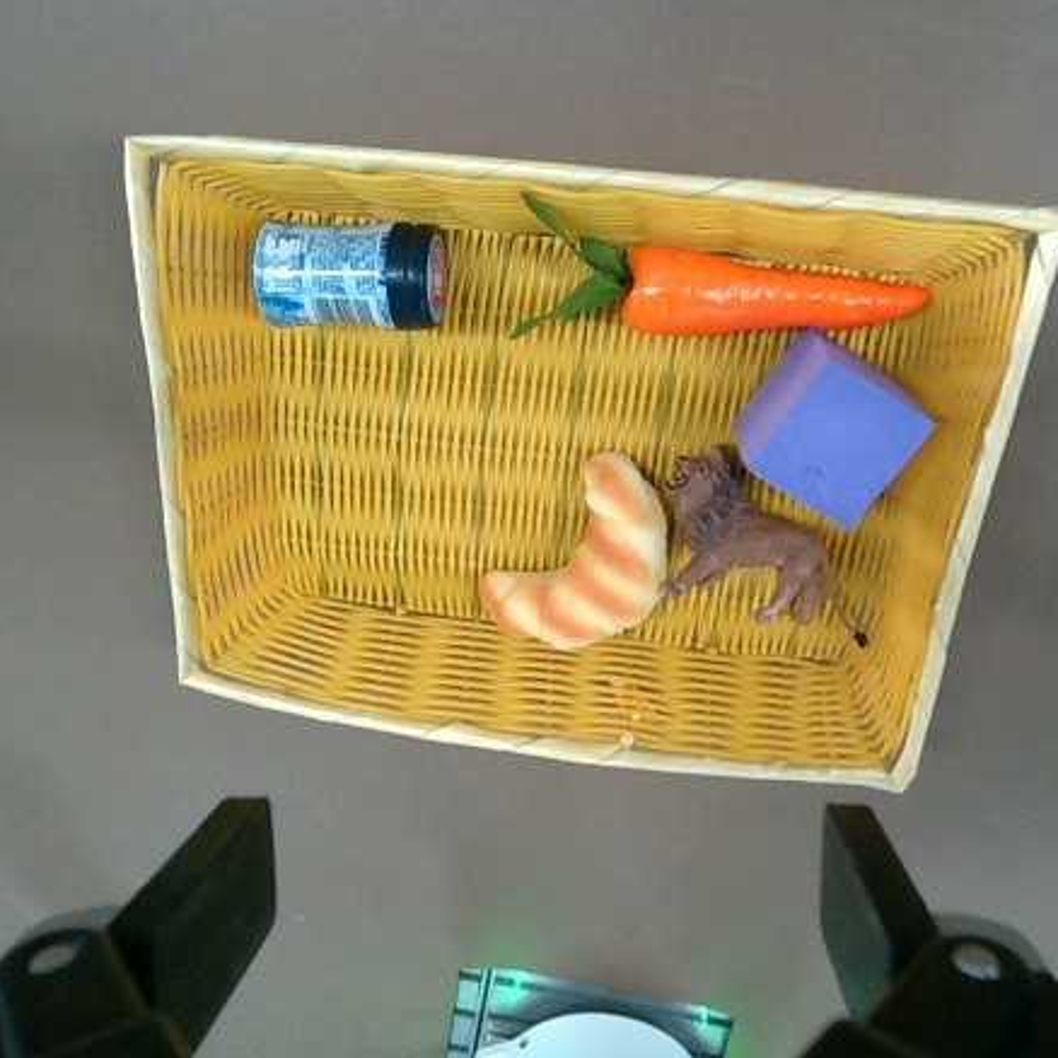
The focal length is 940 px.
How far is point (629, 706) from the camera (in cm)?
50.3
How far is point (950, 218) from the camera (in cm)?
37.9
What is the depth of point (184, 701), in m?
0.573
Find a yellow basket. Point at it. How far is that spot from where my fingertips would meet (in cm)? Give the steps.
Where the fingertips would meet: at (557, 824), depth ≈ 16.4 cm
Yellow basket: at (566, 735), depth ≈ 49.0 cm
Forward = object depth - fingertip depth = 49.0 - 16.4 = 32.6 cm
Right of the fingertips ≈ -1.7 cm
Down from the fingertips ≈ 7.2 cm
Distance = √(forward² + right² + down²) = √(32.6² + (-1.7)² + 7.2²) = 33.4 cm
